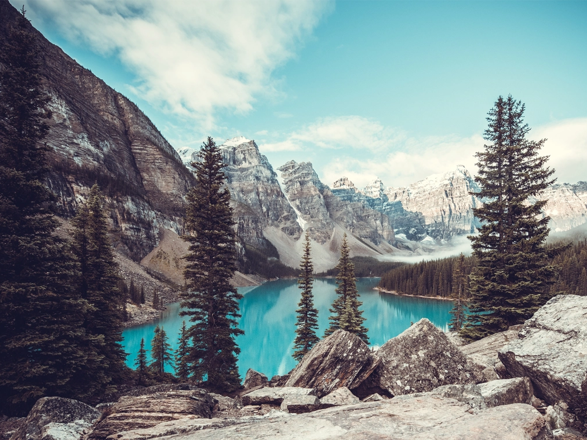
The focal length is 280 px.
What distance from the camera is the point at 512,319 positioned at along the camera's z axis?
44.0 ft

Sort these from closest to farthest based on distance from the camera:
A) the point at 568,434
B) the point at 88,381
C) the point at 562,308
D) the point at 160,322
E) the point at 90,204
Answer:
the point at 568,434, the point at 562,308, the point at 88,381, the point at 90,204, the point at 160,322

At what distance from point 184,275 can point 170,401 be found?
13053 mm

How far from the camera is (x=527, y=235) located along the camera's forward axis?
14012 millimetres

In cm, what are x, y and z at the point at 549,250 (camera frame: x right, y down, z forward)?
(1378, 166, 1310)

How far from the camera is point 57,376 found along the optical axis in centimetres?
1417

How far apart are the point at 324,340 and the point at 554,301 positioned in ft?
26.7

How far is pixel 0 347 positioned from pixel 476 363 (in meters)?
18.2

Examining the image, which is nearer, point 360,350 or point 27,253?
point 360,350

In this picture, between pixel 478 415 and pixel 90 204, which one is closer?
pixel 478 415

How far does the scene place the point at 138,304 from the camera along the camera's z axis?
7964 centimetres

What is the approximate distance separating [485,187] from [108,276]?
87.4ft

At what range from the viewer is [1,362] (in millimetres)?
13338

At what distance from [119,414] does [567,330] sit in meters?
11.1

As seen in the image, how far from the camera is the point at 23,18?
15.7m

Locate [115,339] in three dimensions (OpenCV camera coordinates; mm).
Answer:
(-12219, 8569, 22719)

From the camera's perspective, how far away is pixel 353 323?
82.8ft

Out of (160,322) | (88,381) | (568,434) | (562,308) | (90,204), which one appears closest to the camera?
(568,434)

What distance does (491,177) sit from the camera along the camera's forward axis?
49.4 feet

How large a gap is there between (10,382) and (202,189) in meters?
12.4

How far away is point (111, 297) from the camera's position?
23.2 metres

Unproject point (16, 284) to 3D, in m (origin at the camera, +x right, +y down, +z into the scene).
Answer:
(-11.17, 2.69, 13.90)

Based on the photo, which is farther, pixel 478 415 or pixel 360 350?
pixel 360 350
